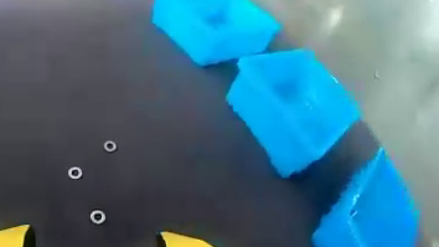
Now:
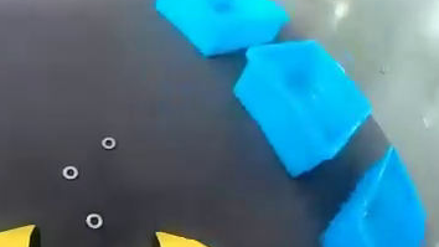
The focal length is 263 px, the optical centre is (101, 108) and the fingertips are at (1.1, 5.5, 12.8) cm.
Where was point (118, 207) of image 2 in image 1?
[122, 206]
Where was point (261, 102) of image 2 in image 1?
[252, 109]
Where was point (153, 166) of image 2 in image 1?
[152, 168]
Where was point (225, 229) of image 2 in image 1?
[220, 226]
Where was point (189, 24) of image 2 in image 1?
[183, 36]
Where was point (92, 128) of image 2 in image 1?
[94, 133]
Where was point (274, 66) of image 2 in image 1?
[265, 75]
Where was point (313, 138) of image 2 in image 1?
[302, 141]
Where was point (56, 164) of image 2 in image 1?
[61, 165]
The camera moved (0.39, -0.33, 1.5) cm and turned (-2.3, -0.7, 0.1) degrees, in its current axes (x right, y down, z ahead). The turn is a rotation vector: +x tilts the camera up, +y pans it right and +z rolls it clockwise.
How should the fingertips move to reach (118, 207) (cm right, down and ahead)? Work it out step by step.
Same point in image 1: (122, 206)
Lens distortion: small
With the camera's turn undone = (122, 206) rotated by (2.3, 0.7, -0.1) degrees = (125, 194)
Parallax in y = 194 - 207 = -13 px
Pixels from centre = 194 - 108 = 86 px
Depth = (focal length * move down - pixels from centre * move ahead) / parallax = (263 * (-0.33) - 86 * 1.5) / (-13) = (-86.79 - 129) / (-13) = -215.79 / (-13) = 16.6 cm
Right of the camera ~ 1.2 cm
Down from the camera ~ 6.6 cm
Offset = (right, down, depth) - fingertips = (1.2, 6.6, 16.6) - (1.1, 5.5, 12.8) = (0.1, 1.1, 3.8) cm
Between the fingers? no
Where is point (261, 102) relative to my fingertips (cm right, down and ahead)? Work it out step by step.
Same point in image 1: (252, 109)
Lens distortion: too large to triangulate
Depth ~ 20.9 cm
Right of the camera ~ 14.6 cm
Down from the camera ~ -0.6 cm
Offset = (right, down, depth) - fingertips = (14.6, -0.6, 20.9) - (1.1, 5.5, 12.8) = (13.5, -6.1, 8.1) cm
Between the fingers? no
